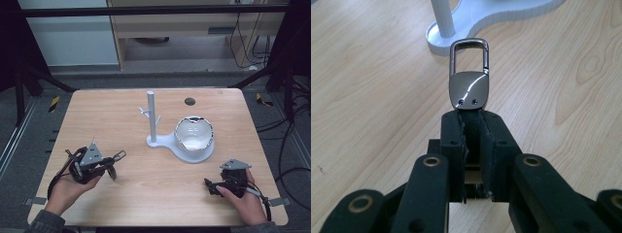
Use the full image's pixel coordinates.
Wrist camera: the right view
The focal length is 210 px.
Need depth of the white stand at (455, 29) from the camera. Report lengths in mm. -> About 277 millimeters.
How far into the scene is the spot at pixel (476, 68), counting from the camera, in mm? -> About 257 millimeters.
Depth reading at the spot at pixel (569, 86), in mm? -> About 231 millimeters.
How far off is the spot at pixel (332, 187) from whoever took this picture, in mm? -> About 201 millimeters.
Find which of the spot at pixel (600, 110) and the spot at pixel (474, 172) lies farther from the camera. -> The spot at pixel (600, 110).
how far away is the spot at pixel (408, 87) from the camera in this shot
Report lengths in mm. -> About 252 millimeters.
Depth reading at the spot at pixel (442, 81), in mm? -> About 251 millimeters.
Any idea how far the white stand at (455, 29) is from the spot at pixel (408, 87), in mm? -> About 100 millimeters.
